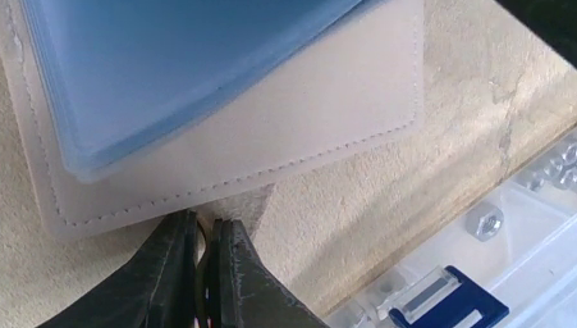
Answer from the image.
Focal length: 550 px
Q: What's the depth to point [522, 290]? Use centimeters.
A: 18.2 cm
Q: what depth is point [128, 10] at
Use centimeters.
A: 11.3 cm
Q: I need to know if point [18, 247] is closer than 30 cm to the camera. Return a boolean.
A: True
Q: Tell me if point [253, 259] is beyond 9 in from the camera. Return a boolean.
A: False
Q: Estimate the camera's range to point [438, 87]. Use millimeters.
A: 182 mm
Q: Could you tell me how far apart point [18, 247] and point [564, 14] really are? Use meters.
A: 0.122 m
